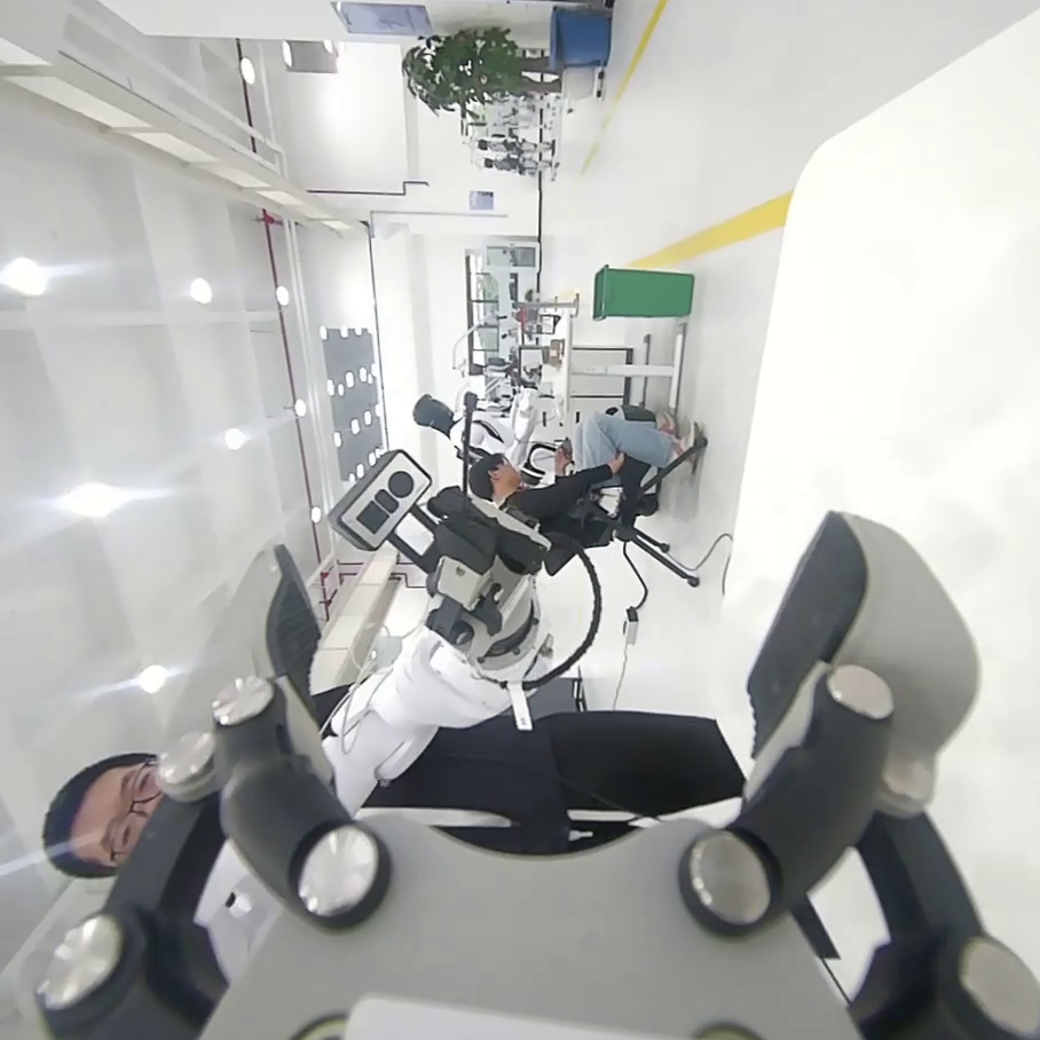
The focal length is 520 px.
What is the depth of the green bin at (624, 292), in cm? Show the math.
True size ≈ 47.5 cm
Opposite edges: (595, 293), (692, 293)
Size in the image = 692 - 595 = 97 px
Depth = focal length · true size / size in the image = 520 · 47.5 / 97 = 254.6 cm
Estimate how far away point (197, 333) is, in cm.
495.5
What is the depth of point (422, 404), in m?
2.939
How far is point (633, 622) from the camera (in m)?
3.512
